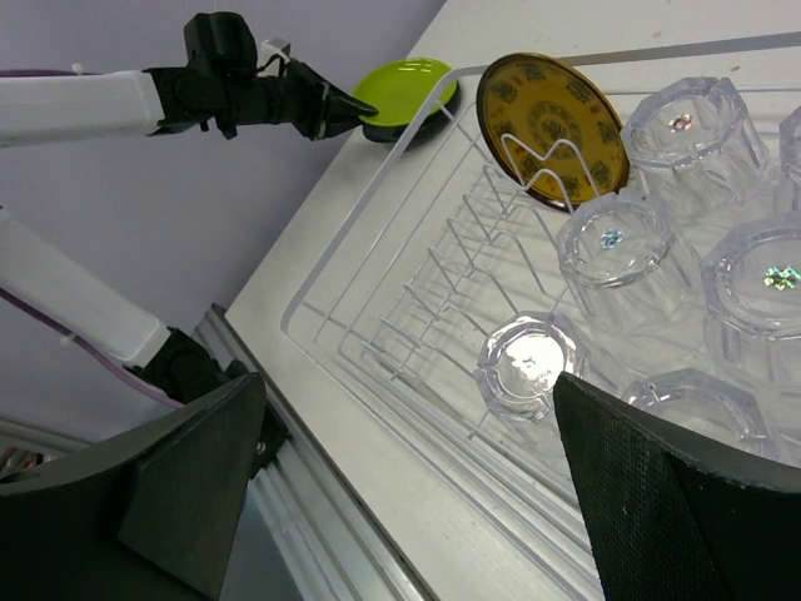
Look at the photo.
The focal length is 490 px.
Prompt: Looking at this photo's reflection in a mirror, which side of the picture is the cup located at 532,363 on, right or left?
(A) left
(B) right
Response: A

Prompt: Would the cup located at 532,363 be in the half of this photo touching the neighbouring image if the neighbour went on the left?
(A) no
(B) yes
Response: A

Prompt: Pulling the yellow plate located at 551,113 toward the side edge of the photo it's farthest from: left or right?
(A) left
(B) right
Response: A

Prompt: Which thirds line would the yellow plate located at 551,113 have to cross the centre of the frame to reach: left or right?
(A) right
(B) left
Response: B

